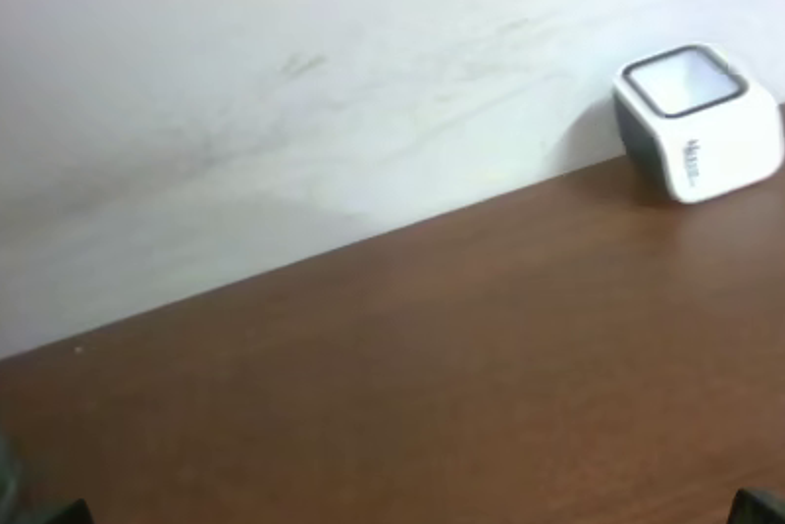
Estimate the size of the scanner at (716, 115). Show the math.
Real span: about 11.6 cm
Opposite edges: (625, 146), (772, 97)
Span in the image = sqrt((772 - 625)^2 + (146 - 97)^2) = 155 px
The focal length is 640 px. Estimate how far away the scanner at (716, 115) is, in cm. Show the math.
Depth = focal length * real span / span in the image = 640 * 11.6 / 155 = 47.9 cm
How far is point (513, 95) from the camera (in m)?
0.581
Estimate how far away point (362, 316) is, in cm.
50.9
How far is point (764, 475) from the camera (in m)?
0.279
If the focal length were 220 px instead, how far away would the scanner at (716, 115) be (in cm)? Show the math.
Depth = focal length * real span / span in the image = 220 * 11.6 / 155 = 16.5 cm
